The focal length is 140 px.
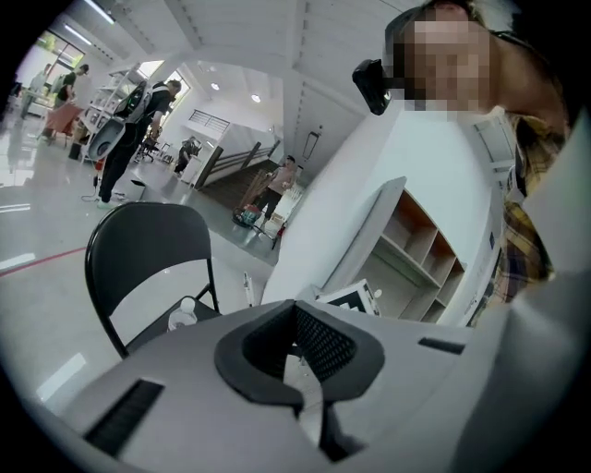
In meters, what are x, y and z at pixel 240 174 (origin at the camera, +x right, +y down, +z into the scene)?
(-1.783, -1.988, 4.267)

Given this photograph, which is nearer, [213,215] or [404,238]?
[404,238]

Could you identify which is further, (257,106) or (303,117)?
(257,106)

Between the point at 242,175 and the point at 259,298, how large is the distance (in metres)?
4.11

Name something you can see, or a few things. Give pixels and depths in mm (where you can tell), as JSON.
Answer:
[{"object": "chair", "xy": [138, 241]}, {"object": "bottle", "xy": [184, 314], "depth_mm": 254}]

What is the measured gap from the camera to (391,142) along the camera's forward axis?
54.4cm

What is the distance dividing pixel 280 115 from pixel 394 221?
15.066 feet

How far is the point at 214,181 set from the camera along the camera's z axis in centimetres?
374.0

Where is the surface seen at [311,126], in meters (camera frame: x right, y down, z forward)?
(0.386, -2.361, 2.590)

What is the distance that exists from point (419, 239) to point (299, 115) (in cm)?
318.6

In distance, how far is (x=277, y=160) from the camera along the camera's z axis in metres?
4.79

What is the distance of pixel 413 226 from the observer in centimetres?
61.9

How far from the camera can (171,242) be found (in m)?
0.31

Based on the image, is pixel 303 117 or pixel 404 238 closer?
pixel 404 238

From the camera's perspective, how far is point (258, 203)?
3437mm

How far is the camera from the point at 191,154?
3098 millimetres

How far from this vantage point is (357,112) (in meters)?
1.65

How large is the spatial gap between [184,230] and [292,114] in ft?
10.77
